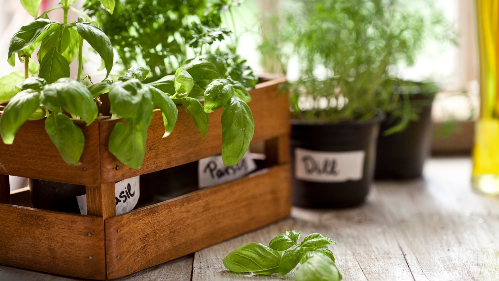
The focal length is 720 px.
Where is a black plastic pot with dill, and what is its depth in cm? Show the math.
Pixel: (407, 140)
Edges: (393, 178), (423, 83)
Size in the image = √((423 - 393)² + (178 - 83)²) = 100 px
True size ≈ 15.4 cm
Distance = focal length · true size / size in the image = 720 · 15.4 / 100 = 110.9 cm
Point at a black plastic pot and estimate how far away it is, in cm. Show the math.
Pixel: (336, 145)
Edges: (310, 207), (380, 114)
Size in the image = √((380 - 310)² + (207 - 114)²) = 116 px
True size ≈ 15.7 cm
Distance = focal length · true size / size in the image = 720 · 15.7 / 116 = 97.4 cm
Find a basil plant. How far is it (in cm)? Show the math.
Pixel: (166, 100)
Edges: (111, 111), (249, 108)
Size in the image = √((249 - 111)² + (111 - 108)²) = 138 px
True size ≈ 14.2 cm
Distance = focal length · true size / size in the image = 720 · 14.2 / 138 = 74.1 cm
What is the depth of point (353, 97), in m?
0.98
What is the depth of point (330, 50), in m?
0.94
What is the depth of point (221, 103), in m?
0.74
